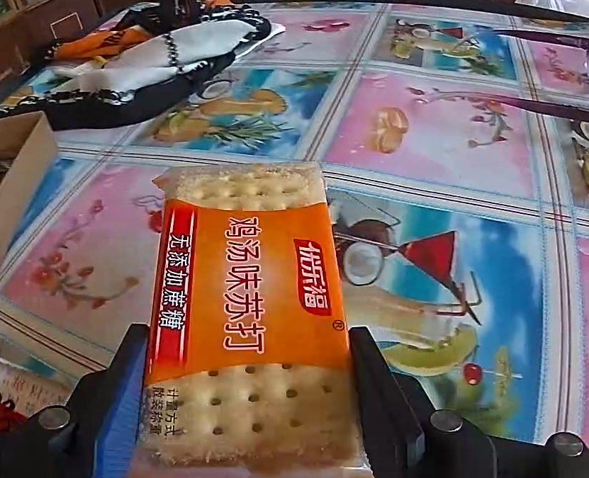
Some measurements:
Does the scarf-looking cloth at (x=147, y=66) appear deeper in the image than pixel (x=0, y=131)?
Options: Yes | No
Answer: Yes
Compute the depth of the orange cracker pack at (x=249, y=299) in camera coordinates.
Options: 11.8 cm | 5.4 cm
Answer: 11.8 cm
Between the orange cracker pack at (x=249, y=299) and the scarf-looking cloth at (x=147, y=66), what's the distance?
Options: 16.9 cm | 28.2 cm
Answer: 28.2 cm
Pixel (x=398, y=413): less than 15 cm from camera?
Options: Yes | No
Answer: Yes
